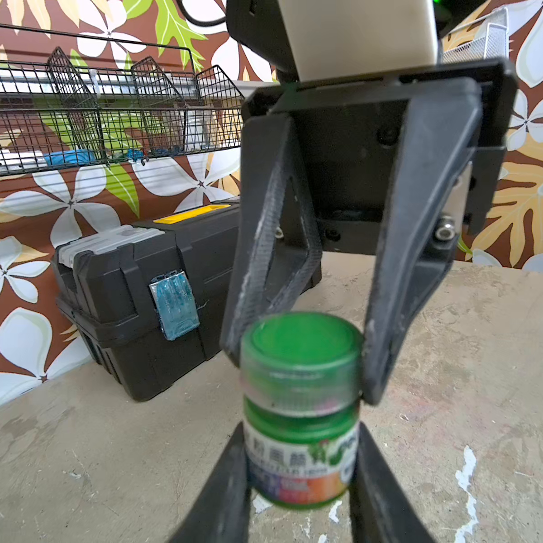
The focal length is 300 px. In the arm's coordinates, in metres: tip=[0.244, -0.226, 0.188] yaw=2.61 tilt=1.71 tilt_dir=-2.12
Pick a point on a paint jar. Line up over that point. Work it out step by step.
Paint jar: at (298, 465)
Going straight down, the gripper lands at: (304, 439)
Gap right in the picture ≈ 0.001 m
Gap up in the picture ≈ -0.023 m
Picture right, in the arm's axes = (cos(yaw), sin(yaw)) = (cos(2.61), sin(2.61)) = (-0.862, 0.507)
Picture up, in the arm's axes = (-sin(yaw), cos(yaw)) = (-0.507, -0.862)
Move = gap right · picture right + gap up · picture up = 0.001 · (-0.862, 0.507) + (-0.023) · (-0.507, -0.862) = (0.011, 0.020) m
Goal = tip + move = (0.244, -0.226) + (0.011, 0.020) = (0.255, -0.206) m
Distance to move = √(0.011² + 0.020²) = 0.023 m
Lined up before the move (within 0.02 m)? 0.023 ≥ 0.02, so no
